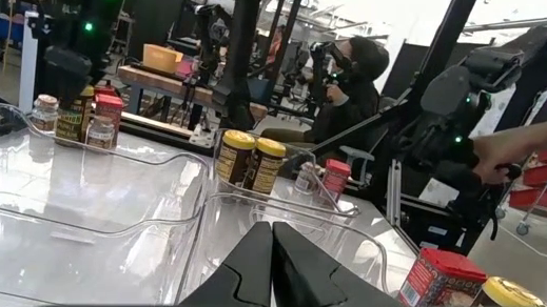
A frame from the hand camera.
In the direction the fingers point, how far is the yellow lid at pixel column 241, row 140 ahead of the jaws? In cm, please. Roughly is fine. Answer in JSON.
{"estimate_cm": 41}

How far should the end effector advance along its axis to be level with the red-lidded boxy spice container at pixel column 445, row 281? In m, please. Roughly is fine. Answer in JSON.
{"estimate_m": 0.22}

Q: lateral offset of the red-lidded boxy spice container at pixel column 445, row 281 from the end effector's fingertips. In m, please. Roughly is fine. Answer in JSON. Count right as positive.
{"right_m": 0.21}

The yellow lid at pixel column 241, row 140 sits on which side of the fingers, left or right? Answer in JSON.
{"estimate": "left"}

